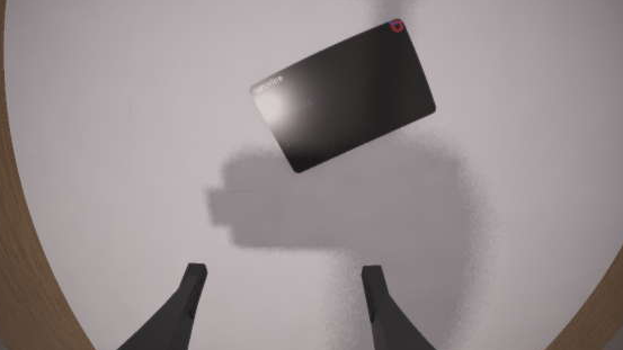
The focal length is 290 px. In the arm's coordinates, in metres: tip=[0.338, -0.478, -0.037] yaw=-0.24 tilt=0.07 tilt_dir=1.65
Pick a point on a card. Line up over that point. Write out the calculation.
Card: at (345, 96)
Where the gripper would land: (288, 221)
Offset right in the picture ≈ 0.030 m
Offset up in the picture ≈ 0.075 m
Picture right, in the arm's axes = (cos(yaw), sin(yaw)) = (cos(-0.24), sin(-0.24)) = (0.971, -0.238)
Picture up, in the arm's axes = (-sin(yaw), cos(yaw)) = (0.238, 0.971)
Move = offset right * picture right + offset up * picture up = 0.030 * (0.971, -0.238) + 0.075 * (0.238, 0.971) = (0.047, 0.066) m
Target = tip + move = (0.338, -0.478) + (0.047, 0.066) = (0.385, -0.412) m
Length of the move = sqrt(0.047^2 + 0.066^2) = 0.081 m
Lined up before moving (within 0.02 m)? 0.081 >= 0.02, so no
